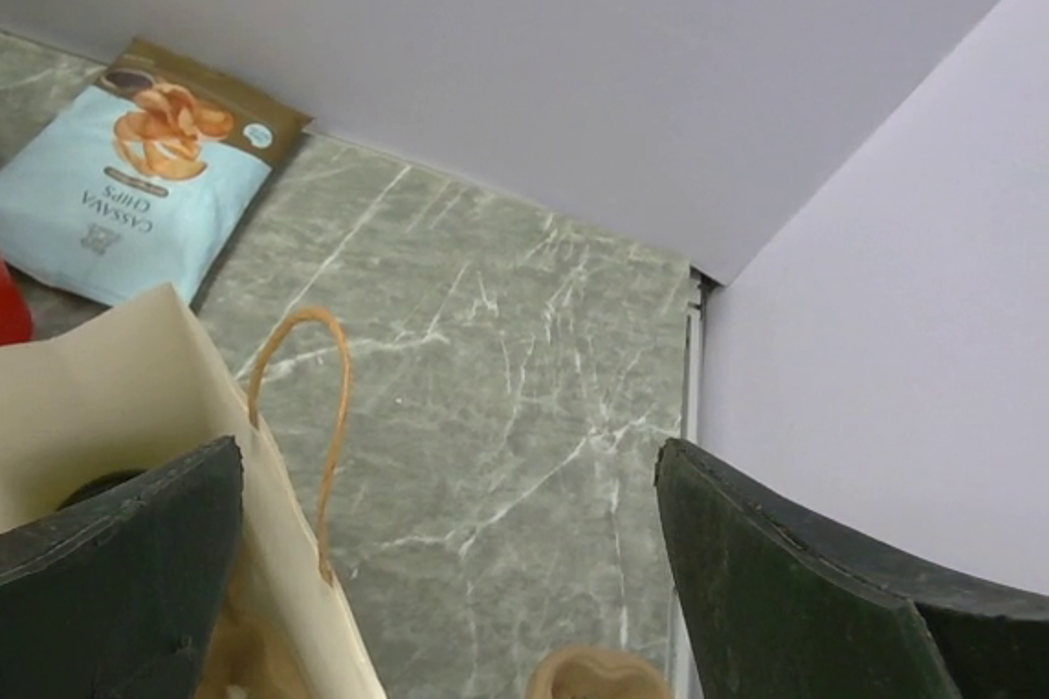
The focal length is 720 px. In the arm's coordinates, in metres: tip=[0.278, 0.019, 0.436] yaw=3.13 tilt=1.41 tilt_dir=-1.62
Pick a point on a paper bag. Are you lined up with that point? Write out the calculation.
Paper bag: pixel (19, 424)
Spot straight below the gripper: (337, 683)
Gap right in the picture ≈ -0.172 m
Gap up in the picture ≈ 0.086 m
Picture right, in the arm's axes = (cos(yaw), sin(yaw)) = (cos(3.13), sin(3.13)) = (-1.000, 0.012)
Picture up, in the arm's axes = (-sin(yaw), cos(yaw)) = (-0.012, -1.000)
Move = gap right × picture right + gap up × picture up = -0.172 × (-1.000, 0.012) + 0.086 × (-0.012, -1.000) = (0.171, -0.088) m
New position = tip + move = (0.278, 0.019) + (0.171, -0.088) = (0.449, -0.069) m
Length of the move = √(0.171² + (-0.088)²) = 0.192 m
Lined up (within 0.02 m)? 0.192 ≥ 0.02, so no
